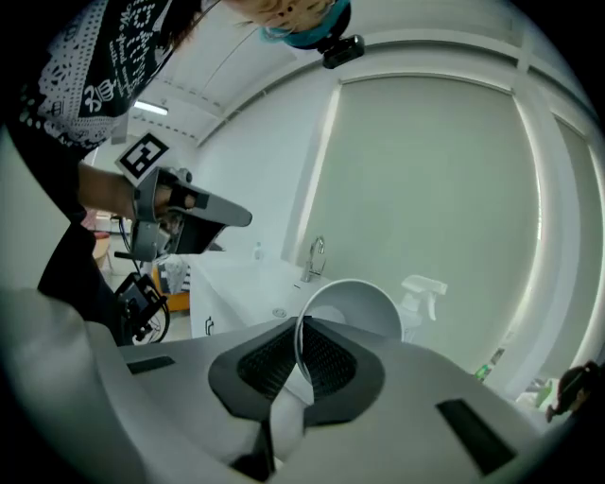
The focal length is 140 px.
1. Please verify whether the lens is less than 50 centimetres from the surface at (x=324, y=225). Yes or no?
no
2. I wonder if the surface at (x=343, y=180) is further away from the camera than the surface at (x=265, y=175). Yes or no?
no
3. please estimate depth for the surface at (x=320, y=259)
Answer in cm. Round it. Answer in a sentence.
The range from the camera to the surface at (x=320, y=259) is 77 centimetres.
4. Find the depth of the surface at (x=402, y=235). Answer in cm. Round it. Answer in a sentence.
By my estimate, the surface at (x=402, y=235) is 73 centimetres from the camera.
